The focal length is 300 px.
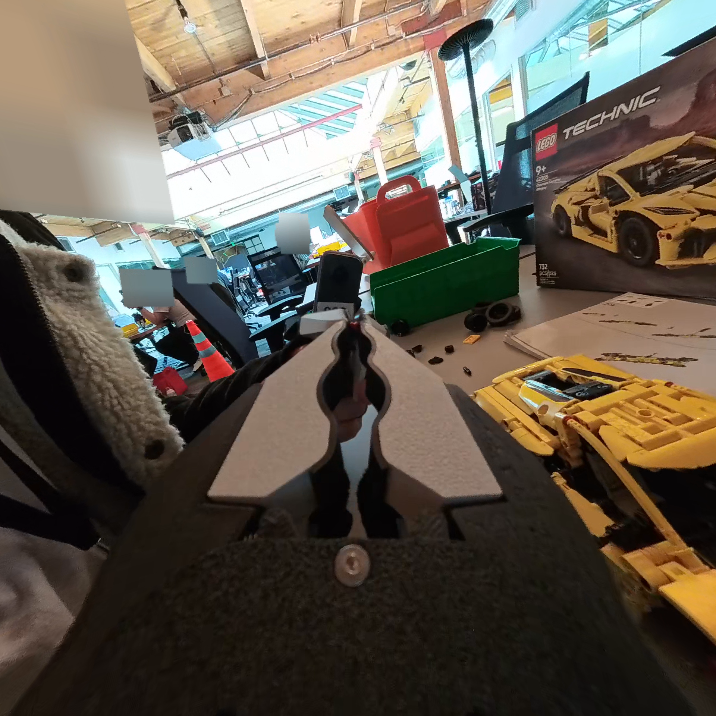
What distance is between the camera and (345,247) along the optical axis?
128.92 inches

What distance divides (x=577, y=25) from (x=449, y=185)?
2707 millimetres

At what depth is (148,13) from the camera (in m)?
2.967

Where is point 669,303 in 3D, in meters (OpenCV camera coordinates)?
(0.391, -0.068, 0.376)

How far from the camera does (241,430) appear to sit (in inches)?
3.11

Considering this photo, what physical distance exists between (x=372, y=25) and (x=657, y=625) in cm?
609.6

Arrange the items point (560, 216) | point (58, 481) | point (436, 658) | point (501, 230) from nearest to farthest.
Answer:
point (436, 658) < point (58, 481) < point (560, 216) < point (501, 230)

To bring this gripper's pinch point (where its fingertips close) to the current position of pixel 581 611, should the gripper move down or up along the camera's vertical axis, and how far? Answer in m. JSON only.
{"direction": "down", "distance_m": 0.055}

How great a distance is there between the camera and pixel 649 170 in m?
0.372

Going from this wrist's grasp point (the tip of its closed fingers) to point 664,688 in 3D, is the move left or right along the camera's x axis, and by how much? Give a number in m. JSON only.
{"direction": "right", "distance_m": 0.042}

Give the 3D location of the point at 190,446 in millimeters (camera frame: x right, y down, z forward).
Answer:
(-42, 22, 75)

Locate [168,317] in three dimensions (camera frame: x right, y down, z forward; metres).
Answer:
(-2.031, -0.437, 3.217)

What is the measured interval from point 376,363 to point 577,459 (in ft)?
0.563

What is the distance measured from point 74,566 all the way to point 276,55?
526.7 cm

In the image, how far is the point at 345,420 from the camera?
9.97 inches

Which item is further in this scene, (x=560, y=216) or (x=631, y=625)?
(x=560, y=216)

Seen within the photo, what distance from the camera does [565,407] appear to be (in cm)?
19.7

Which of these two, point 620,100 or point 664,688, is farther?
point 620,100

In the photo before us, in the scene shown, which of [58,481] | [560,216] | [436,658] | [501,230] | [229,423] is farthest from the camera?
[501,230]

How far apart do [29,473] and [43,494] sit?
0.016m

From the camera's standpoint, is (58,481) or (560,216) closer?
(58,481)

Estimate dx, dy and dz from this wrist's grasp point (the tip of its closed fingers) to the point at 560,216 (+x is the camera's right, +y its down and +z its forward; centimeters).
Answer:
(33.4, -21.7, 34.2)

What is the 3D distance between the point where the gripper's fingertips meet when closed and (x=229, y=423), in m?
0.085

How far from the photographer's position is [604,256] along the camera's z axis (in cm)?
45.4

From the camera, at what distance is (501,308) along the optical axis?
1.643ft

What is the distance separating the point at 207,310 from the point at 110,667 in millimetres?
1233

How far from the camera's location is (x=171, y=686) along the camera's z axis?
0.125ft
